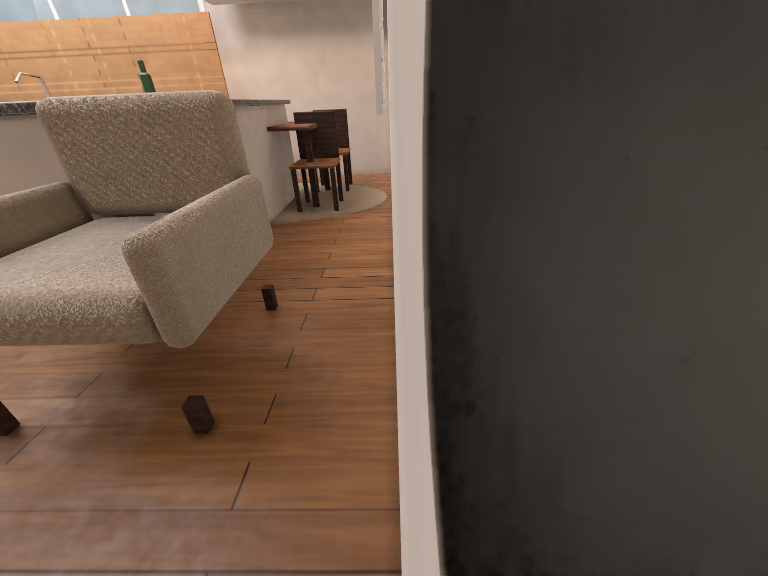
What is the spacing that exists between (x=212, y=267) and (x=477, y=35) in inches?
36.01

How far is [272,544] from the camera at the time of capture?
78.7 centimetres

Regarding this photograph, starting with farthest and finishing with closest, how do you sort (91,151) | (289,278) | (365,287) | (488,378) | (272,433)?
(289,278) → (365,287) → (91,151) → (272,433) → (488,378)

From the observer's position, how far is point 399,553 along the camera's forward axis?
0.76m

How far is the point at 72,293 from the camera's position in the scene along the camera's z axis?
2.783 ft

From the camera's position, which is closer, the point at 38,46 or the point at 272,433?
the point at 272,433

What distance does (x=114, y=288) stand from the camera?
2.807ft

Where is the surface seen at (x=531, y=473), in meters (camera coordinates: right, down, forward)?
(0.091, 0.114, 0.200)

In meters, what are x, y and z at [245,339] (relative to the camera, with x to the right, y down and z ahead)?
(-0.632, 0.235, 1.485)

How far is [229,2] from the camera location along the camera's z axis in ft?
12.06

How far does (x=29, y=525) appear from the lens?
843 mm

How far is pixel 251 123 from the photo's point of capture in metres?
2.59

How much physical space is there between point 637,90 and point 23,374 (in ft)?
6.68

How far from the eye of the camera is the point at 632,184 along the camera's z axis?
4.35 inches

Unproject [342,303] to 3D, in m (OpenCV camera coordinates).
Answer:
(-0.220, 0.082, 1.721)

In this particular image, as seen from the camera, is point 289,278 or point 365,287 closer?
point 365,287

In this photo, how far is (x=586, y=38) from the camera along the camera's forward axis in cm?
13.4

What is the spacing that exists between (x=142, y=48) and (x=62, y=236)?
3.96m

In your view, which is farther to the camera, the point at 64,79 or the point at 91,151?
the point at 64,79

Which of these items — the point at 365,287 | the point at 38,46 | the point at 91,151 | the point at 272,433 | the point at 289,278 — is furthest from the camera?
the point at 38,46

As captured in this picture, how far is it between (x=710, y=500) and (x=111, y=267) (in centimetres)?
126.4

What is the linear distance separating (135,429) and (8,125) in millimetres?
1354

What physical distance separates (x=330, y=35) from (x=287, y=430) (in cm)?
463.8
